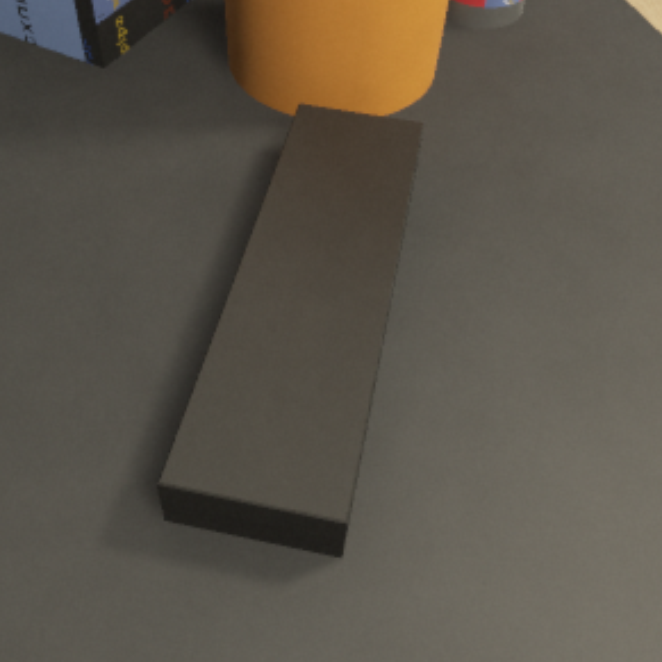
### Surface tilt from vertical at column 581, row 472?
90 degrees

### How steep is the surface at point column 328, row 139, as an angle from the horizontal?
0 degrees

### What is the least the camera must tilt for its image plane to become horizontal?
39 degrees

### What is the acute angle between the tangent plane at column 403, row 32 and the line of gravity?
1 degree

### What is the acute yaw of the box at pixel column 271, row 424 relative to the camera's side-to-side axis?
79 degrees

